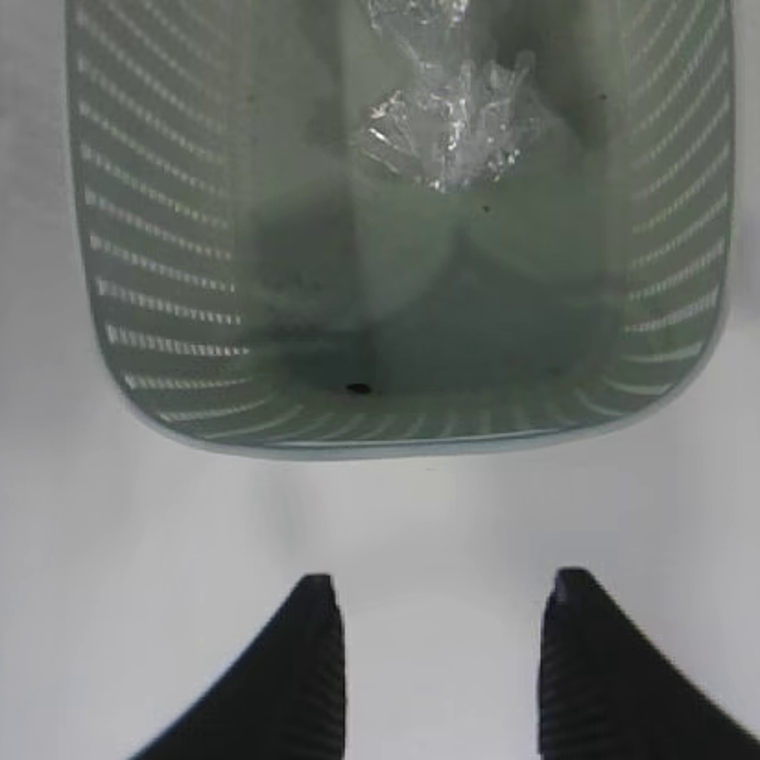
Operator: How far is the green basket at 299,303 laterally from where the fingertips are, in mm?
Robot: For the green basket at 299,303: 42 millimetres left.
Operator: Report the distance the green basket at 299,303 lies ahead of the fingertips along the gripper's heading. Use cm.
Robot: That'd be 18.8 centimetres.
